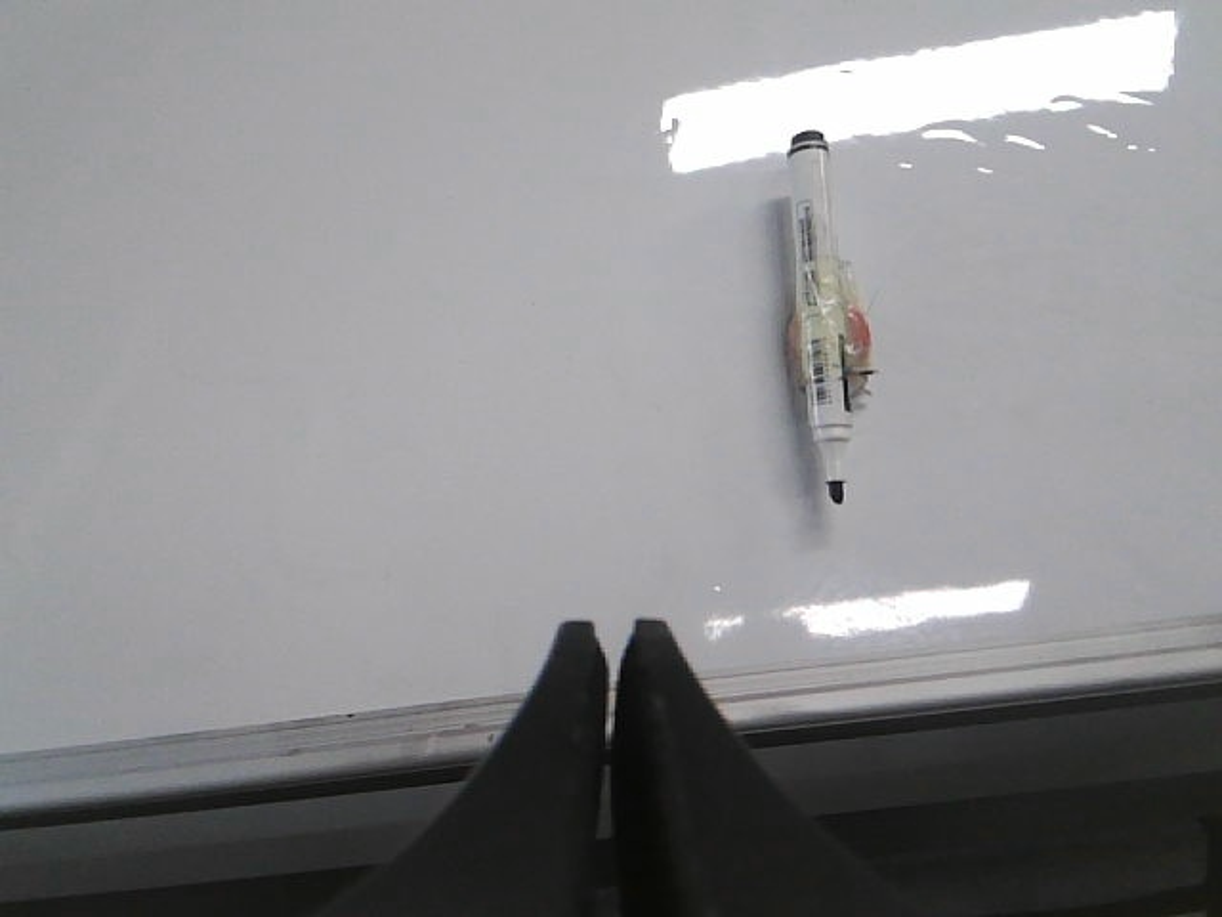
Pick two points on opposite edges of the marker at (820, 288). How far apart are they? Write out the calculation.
True span ≈ 13.6 cm
Edges: (812, 130), (833, 500)
Span in the image = √((833 − 812)² + (500 − 130)²) = 371 px
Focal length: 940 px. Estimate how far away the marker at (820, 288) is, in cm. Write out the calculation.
Depth = focal length × true span ÷ span in the image = 940 × 13.6 ÷ 371 = 34.5 cm
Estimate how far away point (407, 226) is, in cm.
36.8
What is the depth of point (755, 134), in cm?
37.6
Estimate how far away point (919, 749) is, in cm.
33.2
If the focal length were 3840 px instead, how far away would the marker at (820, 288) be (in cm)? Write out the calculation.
Depth = focal length × true span ÷ span in the image = 3840 × 13.6 ÷ 371 = 140.8 cm
